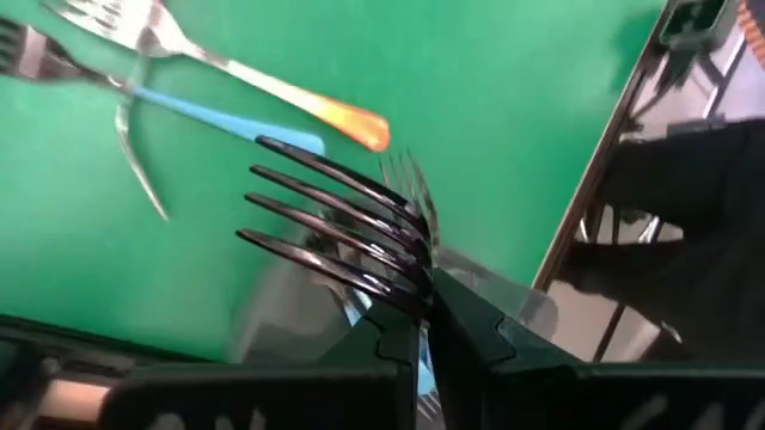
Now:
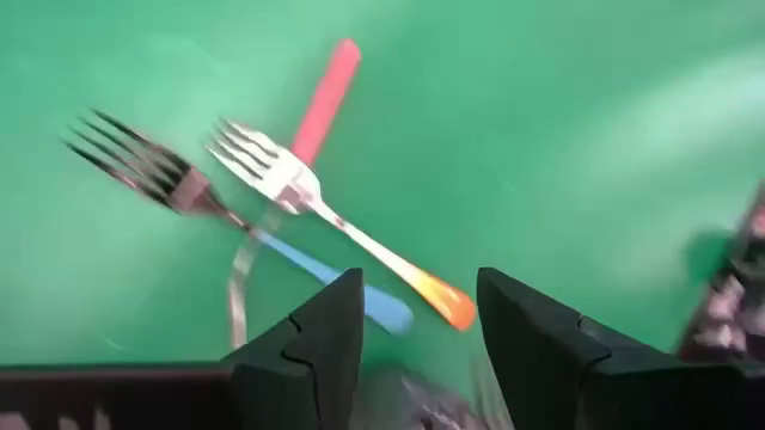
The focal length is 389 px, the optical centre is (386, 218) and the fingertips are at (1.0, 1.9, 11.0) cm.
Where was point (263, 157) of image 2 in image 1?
[109, 3]
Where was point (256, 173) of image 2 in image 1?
[108, 24]
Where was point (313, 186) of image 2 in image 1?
[173, 25]
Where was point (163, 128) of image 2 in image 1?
out of view
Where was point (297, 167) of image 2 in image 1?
[148, 7]
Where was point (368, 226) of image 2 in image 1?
[253, 61]
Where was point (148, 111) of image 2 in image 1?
out of view
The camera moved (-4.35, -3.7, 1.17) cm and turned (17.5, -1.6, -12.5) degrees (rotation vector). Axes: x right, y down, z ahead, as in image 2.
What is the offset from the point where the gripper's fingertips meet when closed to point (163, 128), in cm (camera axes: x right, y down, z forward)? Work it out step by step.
In image 1: out of view, so can't triangulate
Depth ≈ 20.1 cm
Right of the camera = (x - centre x) × depth / focal length = (163 - 386) × 20.1 / 389 = -11.5 cm
Down from the camera = (y - centre y) × depth / focal length = (128 - 218) × 20.1 / 389 = -4.7 cm
From the fingertips = (right, down, depth) - fingertips = (-11.5, -4.7, 20.1) - (1.0, 1.9, 11.0) = (-12.5, -6.6, 9.1) cm
Would closing now pinch that exact spot? no
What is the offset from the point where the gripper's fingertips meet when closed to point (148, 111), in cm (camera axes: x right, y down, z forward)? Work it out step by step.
In image 1: out of view, so can't triangulate
Depth ≈ 19.9 cm
Right of the camera = (x - centre x) × depth / focal length = (148 - 386) × 19.9 / 389 = -12.2 cm
Down from the camera = (y - centre y) × depth / focal length = (111 - 218) × 19.9 / 389 = -5.5 cm
From the fingertips = (right, down, depth) - fingertips = (-12.2, -5.5, 19.9) - (1.0, 1.9, 11.0) = (-13.2, -7.4, 8.9) cm
Would closing now pinch that exact spot? no
